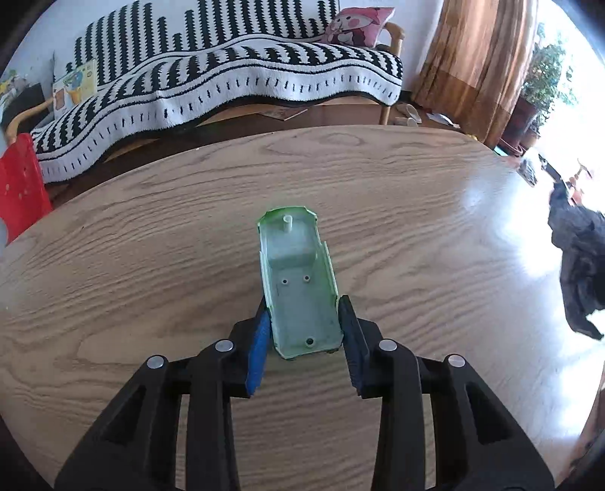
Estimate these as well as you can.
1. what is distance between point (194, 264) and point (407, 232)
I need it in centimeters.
16.0 cm
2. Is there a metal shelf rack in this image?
nope
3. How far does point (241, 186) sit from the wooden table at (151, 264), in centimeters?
9.9 cm
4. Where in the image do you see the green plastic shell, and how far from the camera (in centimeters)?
(298, 279), 11.7 cm
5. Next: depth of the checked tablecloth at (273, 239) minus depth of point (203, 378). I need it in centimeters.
checked tablecloth not found
